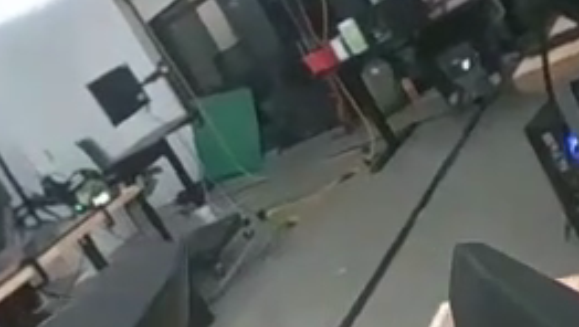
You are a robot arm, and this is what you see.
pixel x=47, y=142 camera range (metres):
4.7
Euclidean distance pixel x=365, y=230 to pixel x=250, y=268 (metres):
0.9
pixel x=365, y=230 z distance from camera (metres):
4.2
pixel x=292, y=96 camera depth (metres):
5.5
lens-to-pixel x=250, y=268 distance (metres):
4.6
